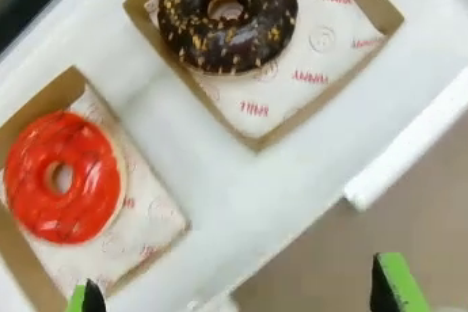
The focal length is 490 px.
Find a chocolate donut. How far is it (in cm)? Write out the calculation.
Location: (217, 46)
Edges: (158, 10), (296, 10)
Apparent size = 296 − 158 = 138 px
Physical size ≈ 8.9 cm
Depth = focal length × physical size / apparent size = 490 × 8.9 / 138 = 31.6 cm
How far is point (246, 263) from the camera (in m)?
0.309
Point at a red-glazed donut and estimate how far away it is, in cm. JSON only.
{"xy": [73, 216], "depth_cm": 31.5}
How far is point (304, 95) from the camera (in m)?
0.317
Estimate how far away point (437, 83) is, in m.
0.296
